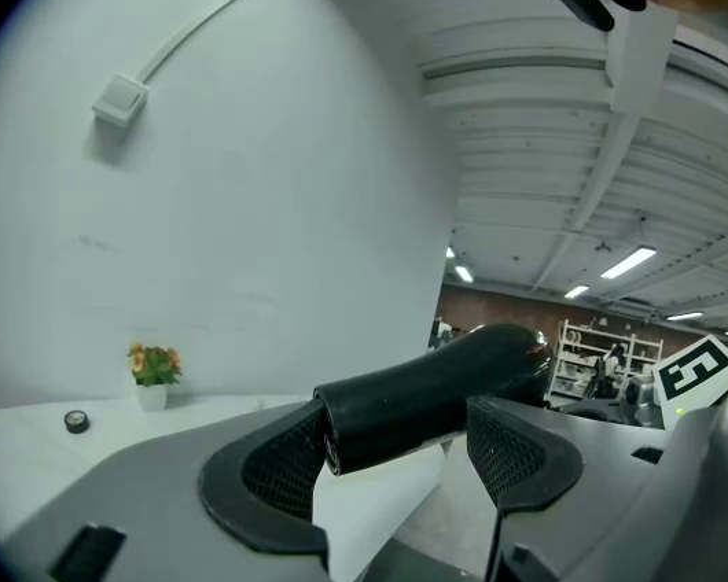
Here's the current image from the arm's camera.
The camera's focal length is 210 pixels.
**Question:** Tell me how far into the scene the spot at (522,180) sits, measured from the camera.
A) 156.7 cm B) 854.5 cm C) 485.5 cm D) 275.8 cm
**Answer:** A)

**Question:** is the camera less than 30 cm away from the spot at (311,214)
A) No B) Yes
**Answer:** A)

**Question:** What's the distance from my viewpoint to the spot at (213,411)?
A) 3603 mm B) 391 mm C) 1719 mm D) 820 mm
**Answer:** B)

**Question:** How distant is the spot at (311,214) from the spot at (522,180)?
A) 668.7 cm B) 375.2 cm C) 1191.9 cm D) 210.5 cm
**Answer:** D)

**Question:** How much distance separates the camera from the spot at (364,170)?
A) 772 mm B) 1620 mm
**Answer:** A)

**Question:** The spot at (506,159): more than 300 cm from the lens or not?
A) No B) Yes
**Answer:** A)

